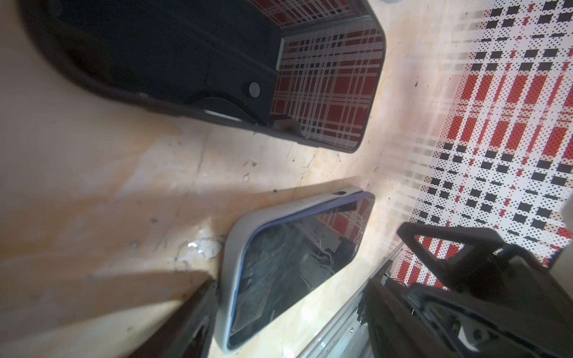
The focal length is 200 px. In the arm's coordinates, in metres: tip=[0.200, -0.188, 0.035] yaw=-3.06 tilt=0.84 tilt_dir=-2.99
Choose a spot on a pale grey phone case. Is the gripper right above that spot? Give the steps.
Pale grey phone case: pixel (236, 248)
Spot straight below the gripper: (265, 274)
Error right in the picture ≈ -0.013 m
Error up in the picture ≈ 0.022 m
Picture right, in the arm's axes = (cos(yaw), sin(yaw)) = (cos(-3.06), sin(-3.06)) = (-0.997, -0.082)
Picture up, in the arm's axes = (-sin(yaw), cos(yaw)) = (0.082, -0.997)
Move = error right × picture right + error up × picture up = -0.013 × (-0.997, -0.082) + 0.022 × (0.082, -0.997) = (0.015, -0.021) m
New position = tip + move = (0.200, -0.188) + (0.015, -0.021) = (0.215, -0.209) m
Distance to move = √(0.015² + (-0.021)²) = 0.026 m
Lined up (within 0.02 m)? 0.026 ≥ 0.02, so no
